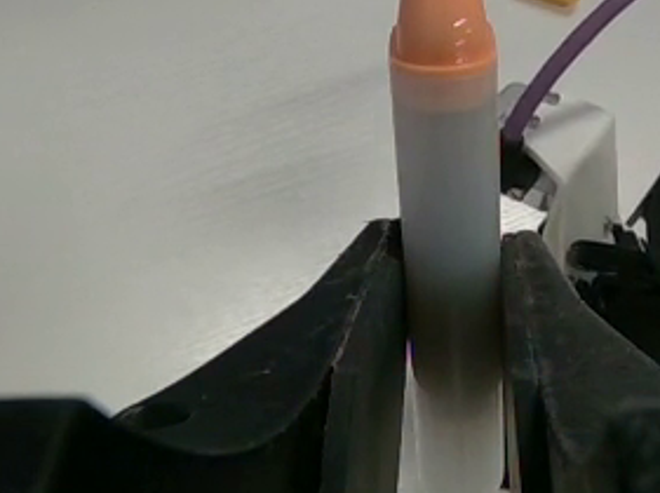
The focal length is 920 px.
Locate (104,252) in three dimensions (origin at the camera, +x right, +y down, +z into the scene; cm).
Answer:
(-10.4, 0.1, 46.1)

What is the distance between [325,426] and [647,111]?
51.4 centimetres

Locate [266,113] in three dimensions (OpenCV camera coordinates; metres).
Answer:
(-0.033, -0.072, 0.505)

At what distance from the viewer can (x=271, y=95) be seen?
51.0 cm

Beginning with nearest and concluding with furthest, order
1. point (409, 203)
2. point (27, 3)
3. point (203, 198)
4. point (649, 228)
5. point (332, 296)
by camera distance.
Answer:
point (332, 296) < point (409, 203) < point (649, 228) < point (203, 198) < point (27, 3)

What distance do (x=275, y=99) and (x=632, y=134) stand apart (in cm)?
21.1

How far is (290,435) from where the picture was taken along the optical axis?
0.236ft

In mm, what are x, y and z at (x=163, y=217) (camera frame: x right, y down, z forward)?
(-80, -16, 472)

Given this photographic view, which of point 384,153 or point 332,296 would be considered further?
point 384,153

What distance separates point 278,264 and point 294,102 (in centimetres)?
9.7

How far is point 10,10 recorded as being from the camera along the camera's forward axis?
1.683ft

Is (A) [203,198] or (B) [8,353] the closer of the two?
(B) [8,353]

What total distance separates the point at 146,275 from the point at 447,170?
0.349 metres

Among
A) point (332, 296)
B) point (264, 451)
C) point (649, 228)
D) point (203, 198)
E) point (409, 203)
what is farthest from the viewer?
point (203, 198)

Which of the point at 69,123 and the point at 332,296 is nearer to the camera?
the point at 332,296

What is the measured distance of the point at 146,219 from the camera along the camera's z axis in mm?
470

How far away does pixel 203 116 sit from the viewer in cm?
49.9

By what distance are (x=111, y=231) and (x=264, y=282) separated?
7.7cm

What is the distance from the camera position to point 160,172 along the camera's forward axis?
482 millimetres

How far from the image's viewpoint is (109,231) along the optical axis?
46.6 centimetres

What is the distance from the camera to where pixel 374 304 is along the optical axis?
10.8 centimetres

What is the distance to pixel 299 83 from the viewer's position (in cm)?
51.6

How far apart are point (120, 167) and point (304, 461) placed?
445 mm
